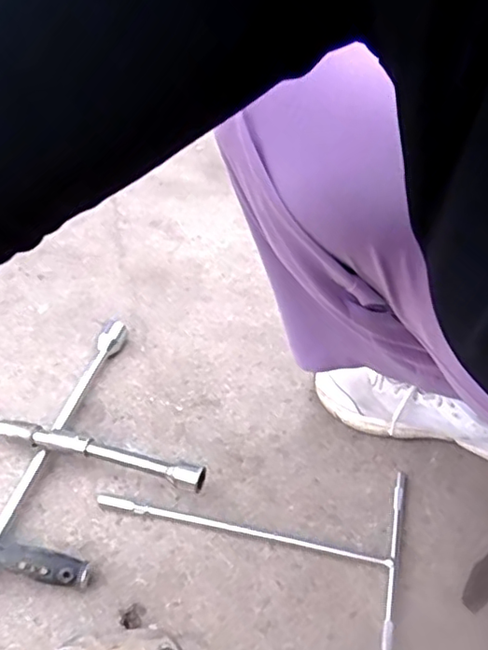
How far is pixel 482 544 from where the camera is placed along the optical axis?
1.847 feet

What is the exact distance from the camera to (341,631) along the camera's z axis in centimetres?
52.6

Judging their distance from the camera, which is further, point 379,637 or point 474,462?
point 474,462

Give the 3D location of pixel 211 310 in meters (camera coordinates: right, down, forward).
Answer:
(-0.042, -0.019, 0.785)

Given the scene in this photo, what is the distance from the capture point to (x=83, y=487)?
2.044 ft

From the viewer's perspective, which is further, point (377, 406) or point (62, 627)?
point (377, 406)

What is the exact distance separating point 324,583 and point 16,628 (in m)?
0.273

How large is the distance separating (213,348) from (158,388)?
85mm

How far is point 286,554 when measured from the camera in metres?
0.570

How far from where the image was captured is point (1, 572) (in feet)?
1.822

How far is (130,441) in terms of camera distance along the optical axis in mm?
662

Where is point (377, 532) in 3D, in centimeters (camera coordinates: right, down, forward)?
(12.7, 19.9, 57.9)

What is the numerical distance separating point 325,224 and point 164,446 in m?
0.362

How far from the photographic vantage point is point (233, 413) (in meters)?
0.679

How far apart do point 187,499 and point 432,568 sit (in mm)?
241

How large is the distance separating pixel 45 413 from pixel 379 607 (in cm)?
39.9

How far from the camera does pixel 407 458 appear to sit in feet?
2.085

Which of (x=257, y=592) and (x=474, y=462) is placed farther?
(x=474, y=462)

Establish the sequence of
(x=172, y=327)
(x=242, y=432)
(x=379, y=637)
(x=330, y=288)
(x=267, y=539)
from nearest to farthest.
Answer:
1. (x=330, y=288)
2. (x=379, y=637)
3. (x=267, y=539)
4. (x=242, y=432)
5. (x=172, y=327)

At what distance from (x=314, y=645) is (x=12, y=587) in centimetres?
27.3

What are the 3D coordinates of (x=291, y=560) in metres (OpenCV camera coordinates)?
(0.044, 0.219, 0.567)

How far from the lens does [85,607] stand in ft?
1.776

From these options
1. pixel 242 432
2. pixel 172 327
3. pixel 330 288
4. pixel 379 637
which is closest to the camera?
pixel 330 288
